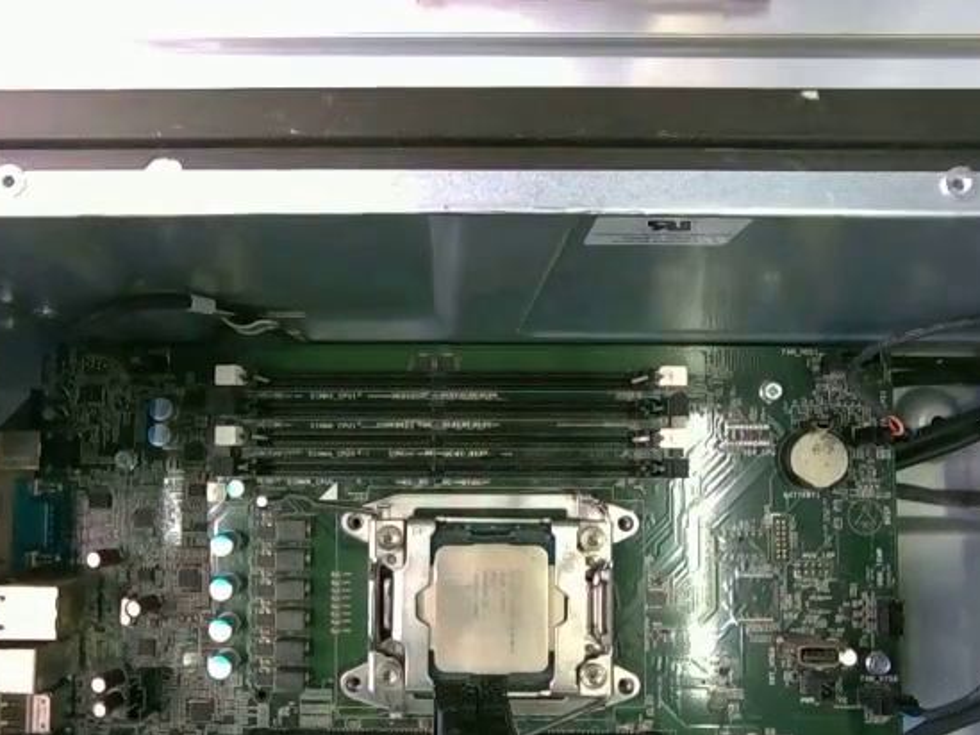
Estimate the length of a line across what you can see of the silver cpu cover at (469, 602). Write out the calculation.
Real size ≈ 8.2 cm
Endpoints: (370, 602), (611, 602)
Size in pixels = 611 - 370 = 241 px
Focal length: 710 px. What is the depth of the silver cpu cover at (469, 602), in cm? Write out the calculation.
Distance from the camera = focal length × real size / size in pixels = 710 × 8.2 / 241 = 24.2 cm
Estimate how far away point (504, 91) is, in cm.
10.1
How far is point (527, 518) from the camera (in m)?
0.245
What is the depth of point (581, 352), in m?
0.249
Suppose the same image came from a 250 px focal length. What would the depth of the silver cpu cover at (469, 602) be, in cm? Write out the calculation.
Distance from the camera = focal length × real size / size in pixels = 250 × 8.2 / 241 = 8.5 cm
